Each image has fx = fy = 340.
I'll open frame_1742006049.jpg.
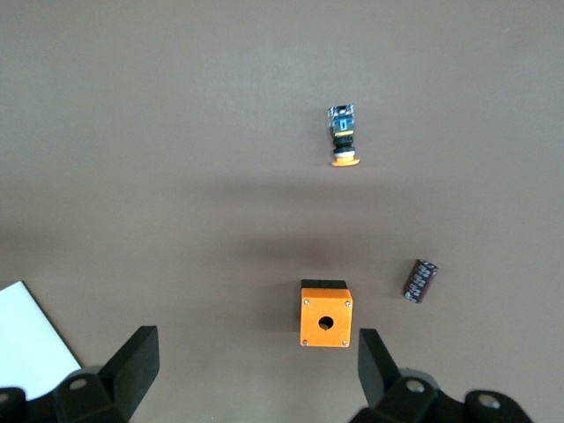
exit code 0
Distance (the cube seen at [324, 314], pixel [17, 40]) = 0.573 meters
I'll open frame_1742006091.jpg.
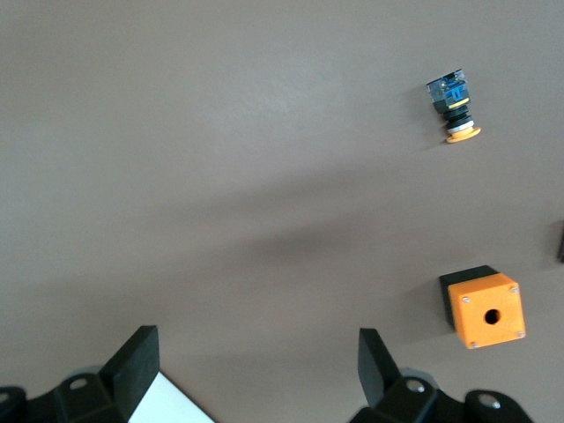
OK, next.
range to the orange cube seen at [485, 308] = 0.423 meters
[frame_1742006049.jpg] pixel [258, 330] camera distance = 0.566 meters
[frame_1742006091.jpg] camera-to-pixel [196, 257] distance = 0.485 meters
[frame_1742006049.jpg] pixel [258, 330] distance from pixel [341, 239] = 0.206 meters
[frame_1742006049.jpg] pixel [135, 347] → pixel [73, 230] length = 0.488 meters
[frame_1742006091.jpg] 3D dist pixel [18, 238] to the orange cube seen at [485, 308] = 0.642 meters
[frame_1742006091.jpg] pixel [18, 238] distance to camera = 0.485 meters
